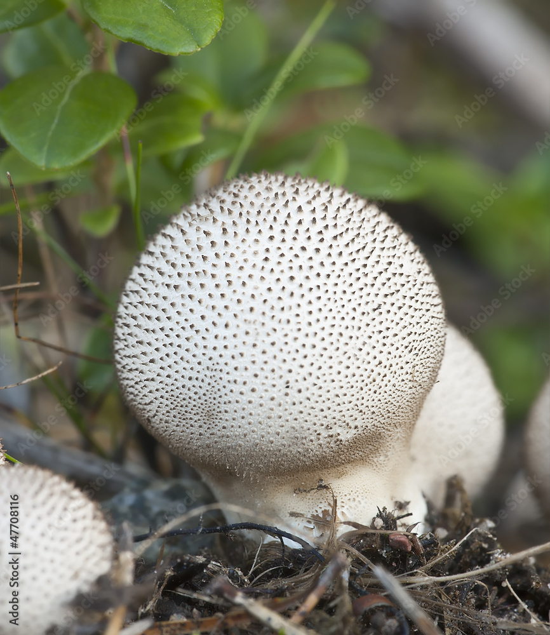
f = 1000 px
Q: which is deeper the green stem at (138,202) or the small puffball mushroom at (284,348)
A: It's the green stem.
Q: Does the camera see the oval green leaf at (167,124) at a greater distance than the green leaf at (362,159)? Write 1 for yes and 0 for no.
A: 0
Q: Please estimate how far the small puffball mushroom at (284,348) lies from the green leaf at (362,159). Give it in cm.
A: Close to 5.7 cm.
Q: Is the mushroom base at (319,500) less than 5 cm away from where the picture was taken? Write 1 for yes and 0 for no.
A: 0
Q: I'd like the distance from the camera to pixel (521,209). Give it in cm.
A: Approximately 18.9 cm.
